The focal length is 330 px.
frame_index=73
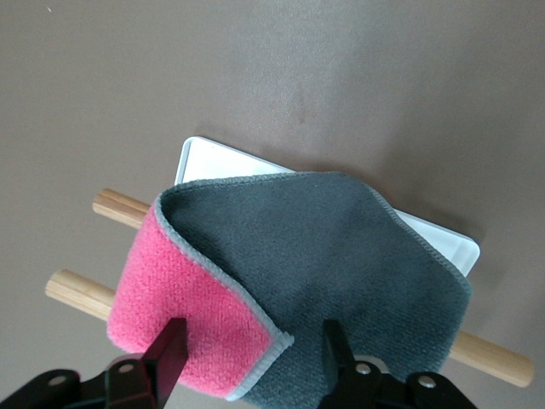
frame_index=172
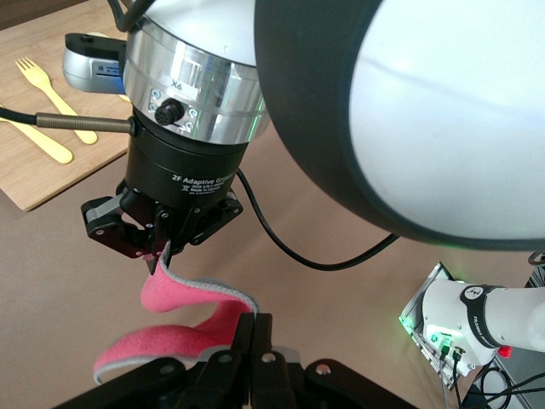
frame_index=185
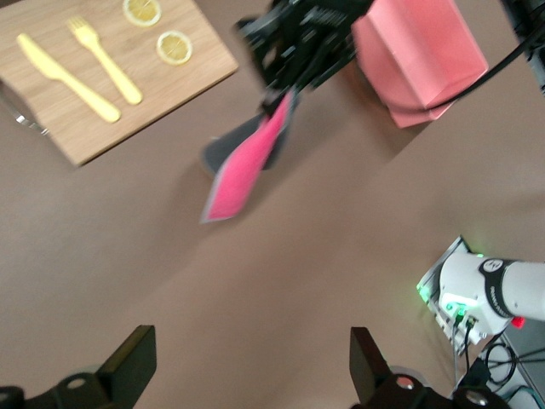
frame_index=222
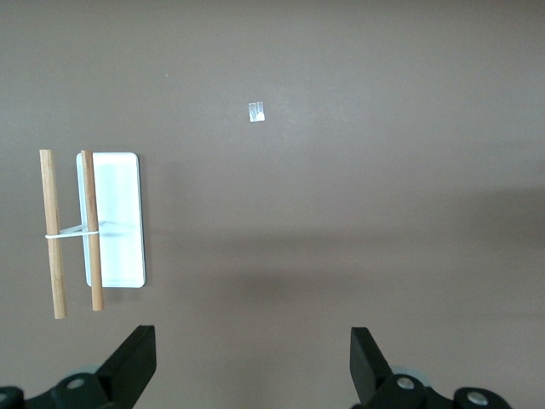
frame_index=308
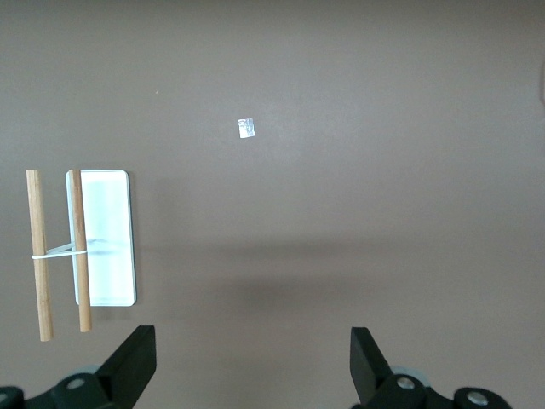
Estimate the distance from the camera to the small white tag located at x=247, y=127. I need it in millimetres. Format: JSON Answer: {"estimate_mm": 552}
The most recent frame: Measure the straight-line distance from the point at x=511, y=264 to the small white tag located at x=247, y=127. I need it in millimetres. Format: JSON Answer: {"estimate_mm": 509}
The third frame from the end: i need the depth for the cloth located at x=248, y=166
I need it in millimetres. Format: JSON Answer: {"estimate_mm": 394}
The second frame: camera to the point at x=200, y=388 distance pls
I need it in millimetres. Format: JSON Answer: {"estimate_mm": 94}
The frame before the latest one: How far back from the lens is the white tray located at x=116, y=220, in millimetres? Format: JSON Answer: {"estimate_mm": 581}
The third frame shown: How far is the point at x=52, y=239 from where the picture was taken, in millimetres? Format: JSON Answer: {"estimate_mm": 501}
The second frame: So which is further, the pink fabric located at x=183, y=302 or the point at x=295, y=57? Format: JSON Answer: {"estimate": "pink fabric located at x=183, y=302"}
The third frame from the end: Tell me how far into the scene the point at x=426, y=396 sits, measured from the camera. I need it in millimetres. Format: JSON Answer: {"estimate_mm": 99}
